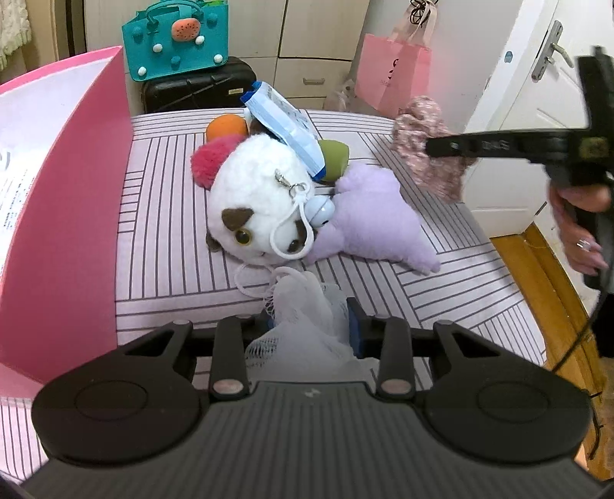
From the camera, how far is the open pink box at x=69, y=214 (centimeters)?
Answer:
10.4 centimeters
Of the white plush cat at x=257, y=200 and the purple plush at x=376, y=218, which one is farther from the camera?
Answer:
the purple plush
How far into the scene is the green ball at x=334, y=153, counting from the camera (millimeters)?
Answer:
251 millimeters
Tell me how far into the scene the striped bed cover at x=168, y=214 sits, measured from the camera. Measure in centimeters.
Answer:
21.1 centimeters
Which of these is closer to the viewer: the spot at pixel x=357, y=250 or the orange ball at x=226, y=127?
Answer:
the spot at pixel x=357, y=250
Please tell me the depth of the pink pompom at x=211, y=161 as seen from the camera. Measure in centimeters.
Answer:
21.7 centimeters
